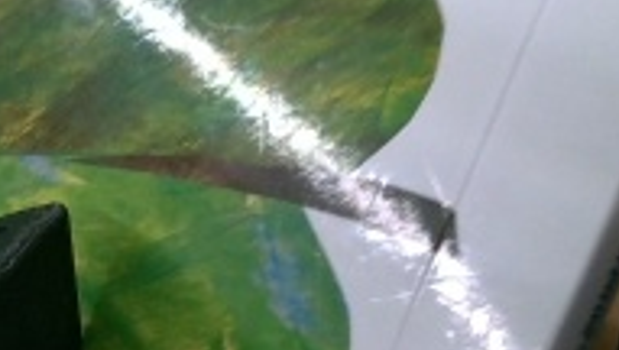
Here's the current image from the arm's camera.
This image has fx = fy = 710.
Measure how far the point at [17, 14] and the point at [247, 335] are from each other. Measure in mm. Leave out the unit.
59

How long would a straight line from the point at [4, 189] to the point at [225, 53] be? Measure in mm. Leave out the unit.
38

What depth does the camera see the point at [17, 14] at? Measure in mm. Leave out the unit.
106

I'm checking: the point at [267, 286] further than 60 millimetres from the camera? Reply YES or NO.
YES

How far does the point at [4, 189] lie from the point of view of this shot? Measure in mm. Leave out the unit.
101

What is the depth value of the point at [419, 296]? Measure in mm. Leave out the unit.
93

Give me the range from the camera to the point at [247, 335]. Measure in mm. Leave out the unit.
98

